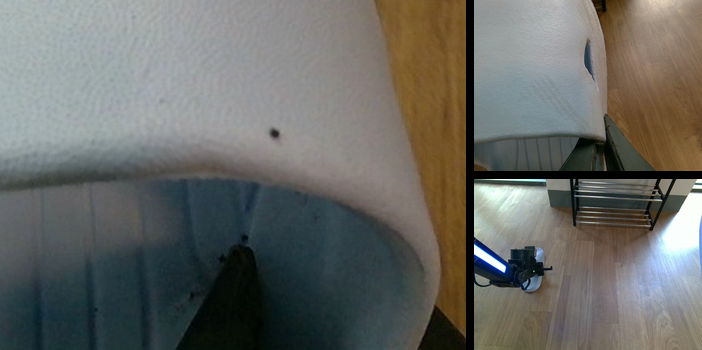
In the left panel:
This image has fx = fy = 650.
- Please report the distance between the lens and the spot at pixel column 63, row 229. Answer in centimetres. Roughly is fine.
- ~11 centimetres
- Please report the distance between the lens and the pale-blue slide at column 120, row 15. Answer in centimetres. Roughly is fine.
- ~6 centimetres
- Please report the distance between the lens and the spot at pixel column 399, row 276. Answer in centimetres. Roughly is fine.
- ~7 centimetres
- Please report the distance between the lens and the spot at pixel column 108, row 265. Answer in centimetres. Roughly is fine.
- ~10 centimetres
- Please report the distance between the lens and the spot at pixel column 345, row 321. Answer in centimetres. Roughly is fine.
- ~8 centimetres
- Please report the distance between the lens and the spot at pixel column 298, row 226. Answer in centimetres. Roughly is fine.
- ~9 centimetres
